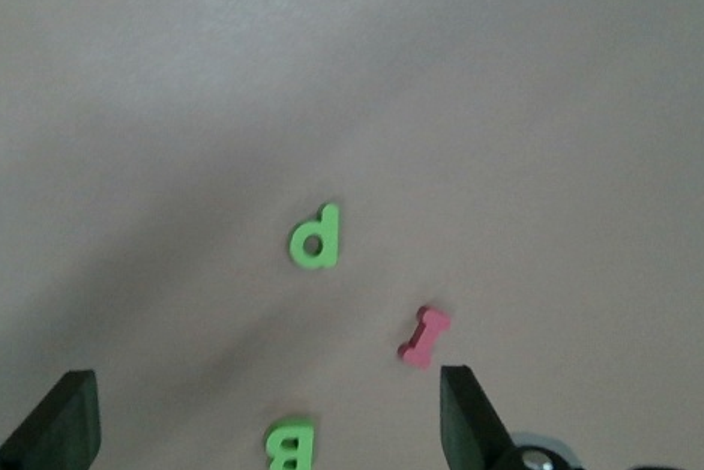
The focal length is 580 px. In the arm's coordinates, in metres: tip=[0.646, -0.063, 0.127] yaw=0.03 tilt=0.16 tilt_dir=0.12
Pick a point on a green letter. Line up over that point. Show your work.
Green letter: at (324, 230)
Where the gripper would land: (244, 257)
Offset right in the image ≈ 0.040 m
Offset up in the image ≈ 0.013 m
Image right, in the arm's axes = (cos(yaw), sin(yaw)) = (cos(0.03), sin(0.03)) = (1.000, 0.030)
Image up, in the arm's axes = (-sin(yaw), cos(yaw)) = (-0.030, 1.000)
Move = offset right * image right + offset up * image up = 0.040 * (1.000, 0.030) + 0.013 * (-0.030, 1.000) = (0.040, 0.014) m
New position = tip + move = (0.646, -0.063) + (0.040, 0.014) = (0.686, -0.049) m
Distance to move = sqrt(0.040^2 + 0.014^2) = 0.042 m
Lined up before moving (within 0.02 m)? 0.042 >= 0.02, so no
